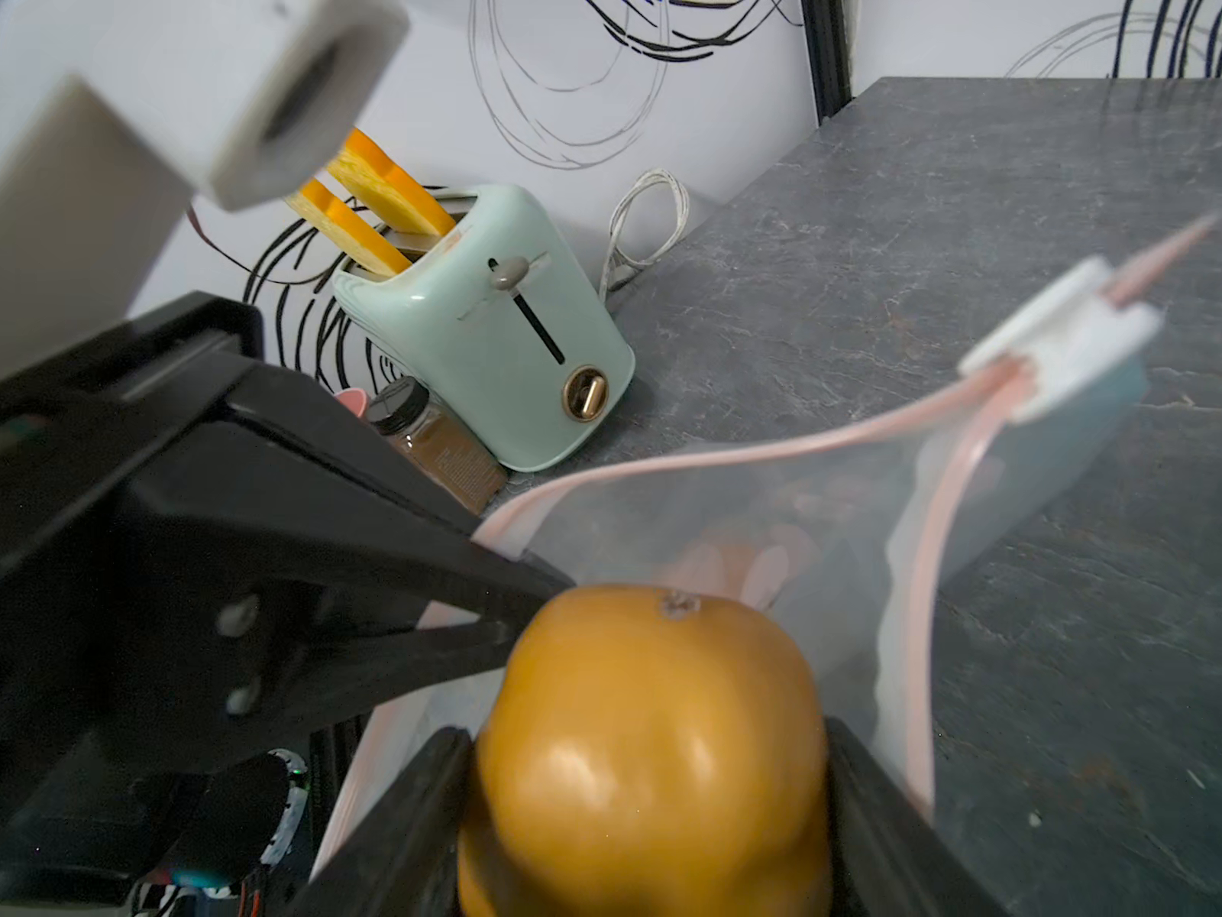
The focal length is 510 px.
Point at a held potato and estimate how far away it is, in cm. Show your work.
Pixel: (649, 697)
Opposite edges: (477, 751), (825, 751)
Size in pixels = 825 - 477 = 348 px
Physical size ≈ 5.1 cm
Distance from the camera = focal length * physical size / size in pixels = 510 * 5.1 / 348 = 7.5 cm
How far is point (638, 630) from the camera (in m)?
0.077
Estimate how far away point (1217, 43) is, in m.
0.359
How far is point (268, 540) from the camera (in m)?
0.081
